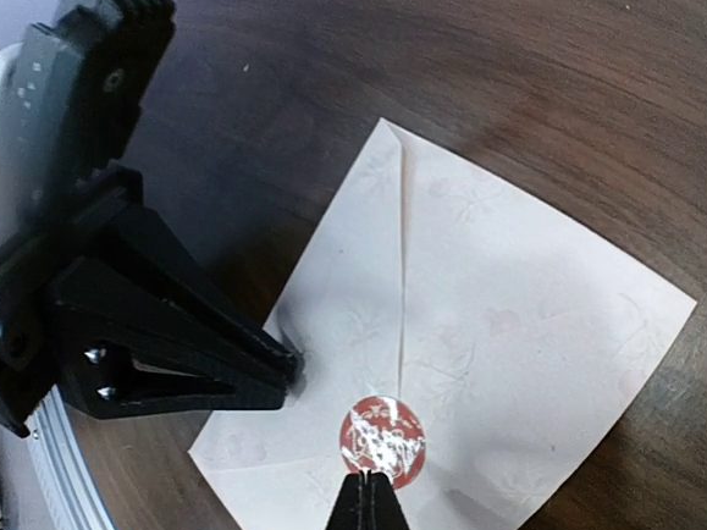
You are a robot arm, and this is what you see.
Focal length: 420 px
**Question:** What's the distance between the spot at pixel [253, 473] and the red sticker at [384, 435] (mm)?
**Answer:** ~62mm

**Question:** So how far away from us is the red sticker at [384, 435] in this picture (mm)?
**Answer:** ~119mm

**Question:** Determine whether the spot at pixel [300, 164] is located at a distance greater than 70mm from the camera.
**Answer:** yes

